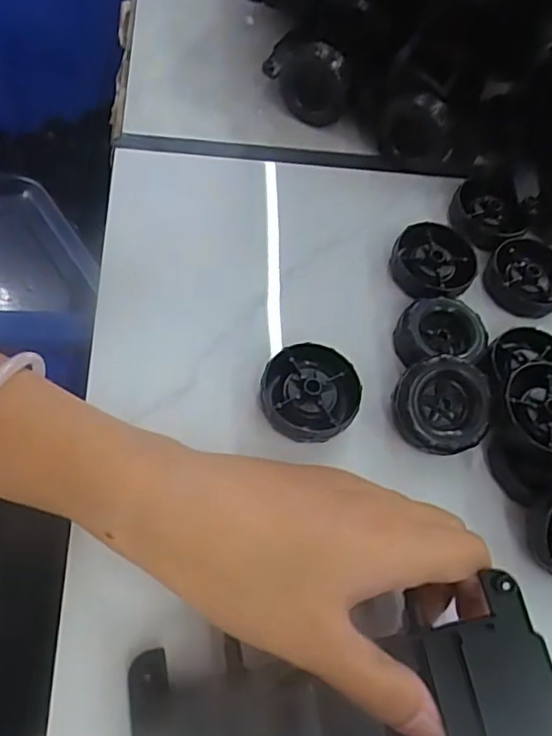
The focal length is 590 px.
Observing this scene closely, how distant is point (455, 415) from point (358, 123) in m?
0.208

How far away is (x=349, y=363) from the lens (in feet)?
0.932

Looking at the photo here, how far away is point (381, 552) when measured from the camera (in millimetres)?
191

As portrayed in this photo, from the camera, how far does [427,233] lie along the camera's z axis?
13.20 inches

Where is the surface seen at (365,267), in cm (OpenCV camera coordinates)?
(5.0, -5.6, 33.2)

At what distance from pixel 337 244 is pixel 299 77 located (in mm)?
111

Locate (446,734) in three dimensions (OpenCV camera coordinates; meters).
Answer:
(0.057, 0.122, 0.192)

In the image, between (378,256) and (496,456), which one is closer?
(496,456)

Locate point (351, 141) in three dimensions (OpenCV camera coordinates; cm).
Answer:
(4.9, -14.6, 38.1)

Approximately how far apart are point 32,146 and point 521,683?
37.60 inches

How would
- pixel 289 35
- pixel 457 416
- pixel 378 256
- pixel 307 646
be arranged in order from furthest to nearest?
pixel 289 35
pixel 378 256
pixel 457 416
pixel 307 646

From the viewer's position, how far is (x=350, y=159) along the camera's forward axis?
37.6 centimetres

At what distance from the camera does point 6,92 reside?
0.891 meters

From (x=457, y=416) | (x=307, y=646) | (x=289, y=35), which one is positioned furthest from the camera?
(x=289, y=35)

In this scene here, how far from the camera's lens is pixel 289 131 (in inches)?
15.17

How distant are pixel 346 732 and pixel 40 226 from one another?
2.714ft

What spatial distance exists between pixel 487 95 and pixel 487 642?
0.352m

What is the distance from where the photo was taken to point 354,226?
347 mm

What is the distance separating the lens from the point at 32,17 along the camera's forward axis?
79.6 centimetres

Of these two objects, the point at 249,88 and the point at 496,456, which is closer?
the point at 496,456

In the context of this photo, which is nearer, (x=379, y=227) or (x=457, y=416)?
(x=457, y=416)

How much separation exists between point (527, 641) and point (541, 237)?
0.236 metres

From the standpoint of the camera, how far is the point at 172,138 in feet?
1.185
